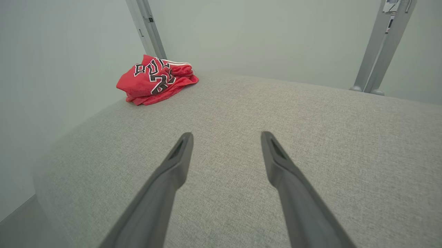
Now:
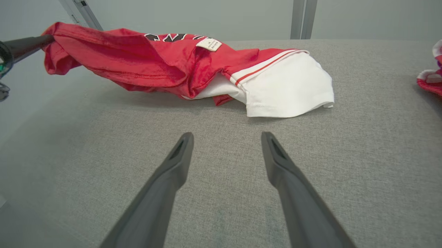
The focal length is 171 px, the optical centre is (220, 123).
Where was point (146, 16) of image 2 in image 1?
[205, 39]
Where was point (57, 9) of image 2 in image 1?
[127, 22]
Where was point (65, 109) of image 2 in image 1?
[118, 126]
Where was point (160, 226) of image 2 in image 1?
on the gripper
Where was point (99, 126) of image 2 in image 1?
[149, 160]
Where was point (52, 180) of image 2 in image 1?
[91, 211]
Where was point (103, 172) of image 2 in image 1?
hidden
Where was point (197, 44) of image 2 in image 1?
moved
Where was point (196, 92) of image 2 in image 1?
hidden
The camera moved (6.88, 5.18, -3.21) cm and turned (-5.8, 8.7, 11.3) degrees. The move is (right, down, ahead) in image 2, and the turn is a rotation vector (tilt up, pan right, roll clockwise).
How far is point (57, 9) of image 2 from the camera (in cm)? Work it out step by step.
Same point in image 1: (127, 22)
Lens distortion: too large to triangulate
Depth by eye ≈ 67.8 cm
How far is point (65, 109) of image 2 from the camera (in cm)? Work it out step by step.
Same point in image 1: (118, 126)
Lens distortion: too large to triangulate
Depth by eye ≈ 36.1 cm
